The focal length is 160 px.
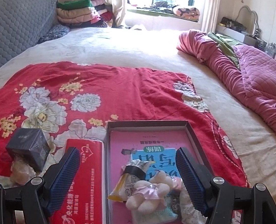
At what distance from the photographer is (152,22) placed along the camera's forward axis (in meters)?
2.591

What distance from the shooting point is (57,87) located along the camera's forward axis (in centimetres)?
56.1

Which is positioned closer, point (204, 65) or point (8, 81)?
point (8, 81)

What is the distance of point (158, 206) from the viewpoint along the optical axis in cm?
21.4

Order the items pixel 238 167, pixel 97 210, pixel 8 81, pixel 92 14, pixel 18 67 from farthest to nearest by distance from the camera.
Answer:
pixel 92 14 → pixel 18 67 → pixel 8 81 → pixel 238 167 → pixel 97 210

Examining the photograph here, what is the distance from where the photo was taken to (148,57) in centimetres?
92.3

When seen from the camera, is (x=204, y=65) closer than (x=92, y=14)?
Yes

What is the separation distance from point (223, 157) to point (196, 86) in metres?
0.413

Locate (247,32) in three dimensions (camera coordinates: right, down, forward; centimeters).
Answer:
(241.5, -169.5, 246.1)

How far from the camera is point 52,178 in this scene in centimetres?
7.5

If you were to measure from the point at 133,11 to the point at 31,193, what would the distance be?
3073 mm

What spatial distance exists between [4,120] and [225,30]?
10.984 feet

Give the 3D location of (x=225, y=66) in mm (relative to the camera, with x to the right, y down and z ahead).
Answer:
(501, -254, 768)

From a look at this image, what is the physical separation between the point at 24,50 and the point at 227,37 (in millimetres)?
1877

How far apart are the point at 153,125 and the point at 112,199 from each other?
22.8 cm

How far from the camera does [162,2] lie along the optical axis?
2.834 metres

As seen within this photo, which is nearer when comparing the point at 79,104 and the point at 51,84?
the point at 79,104

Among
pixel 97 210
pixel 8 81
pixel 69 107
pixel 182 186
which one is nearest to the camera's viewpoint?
pixel 97 210

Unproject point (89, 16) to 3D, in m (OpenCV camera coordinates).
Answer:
(-0.574, -1.162, 1.598)

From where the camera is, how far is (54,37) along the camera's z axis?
118.0cm

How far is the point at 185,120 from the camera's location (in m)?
0.432

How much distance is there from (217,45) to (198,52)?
148 mm

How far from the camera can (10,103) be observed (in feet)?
1.461
